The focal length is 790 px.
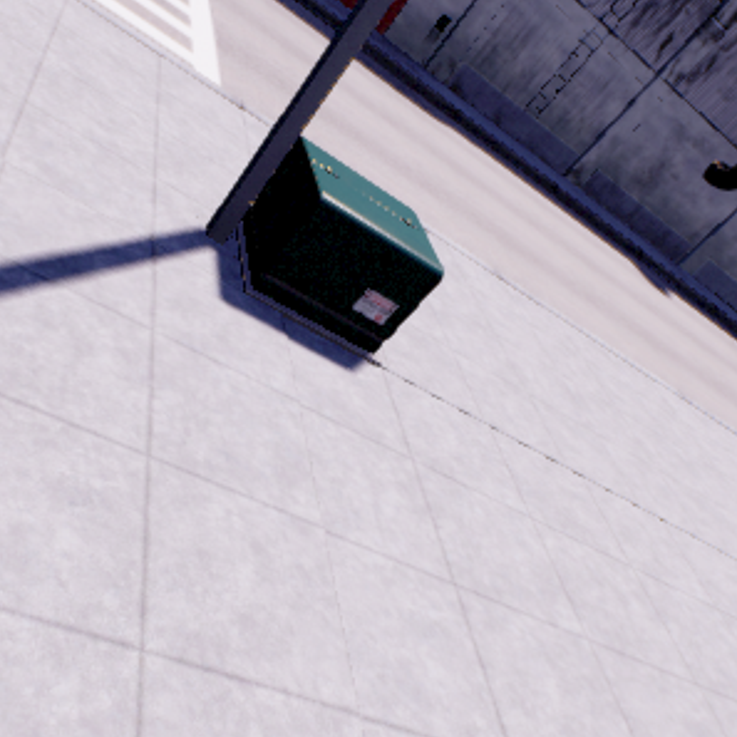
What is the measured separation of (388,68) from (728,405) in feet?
47.3

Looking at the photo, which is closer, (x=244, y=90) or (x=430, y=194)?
(x=244, y=90)

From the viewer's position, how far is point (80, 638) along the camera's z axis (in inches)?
123

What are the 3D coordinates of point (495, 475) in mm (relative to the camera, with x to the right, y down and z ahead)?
(1094, 983, 7335)

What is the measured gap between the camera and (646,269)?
31892 mm

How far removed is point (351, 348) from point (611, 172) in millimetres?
31700

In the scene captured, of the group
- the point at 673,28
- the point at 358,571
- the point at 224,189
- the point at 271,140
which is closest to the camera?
the point at 358,571

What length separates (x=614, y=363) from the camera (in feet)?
46.4

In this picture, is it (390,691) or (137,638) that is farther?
(390,691)

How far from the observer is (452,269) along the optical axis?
11.8 meters

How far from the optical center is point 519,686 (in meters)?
5.10

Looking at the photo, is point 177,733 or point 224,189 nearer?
point 177,733

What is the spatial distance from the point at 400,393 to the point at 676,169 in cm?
3311

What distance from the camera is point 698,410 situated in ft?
52.3

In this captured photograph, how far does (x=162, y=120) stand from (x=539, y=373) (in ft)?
18.5

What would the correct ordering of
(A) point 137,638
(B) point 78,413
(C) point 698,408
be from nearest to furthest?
(A) point 137,638
(B) point 78,413
(C) point 698,408

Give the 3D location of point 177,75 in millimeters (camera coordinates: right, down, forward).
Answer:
(-2442, -3643, 9958)

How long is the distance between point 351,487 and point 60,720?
2933 mm

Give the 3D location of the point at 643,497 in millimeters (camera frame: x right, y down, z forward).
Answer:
(3132, 1537, 9691)

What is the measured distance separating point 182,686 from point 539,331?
9865 millimetres

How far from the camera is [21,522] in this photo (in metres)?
3.35

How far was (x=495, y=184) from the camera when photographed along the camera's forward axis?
896 inches

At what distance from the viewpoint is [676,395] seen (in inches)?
614
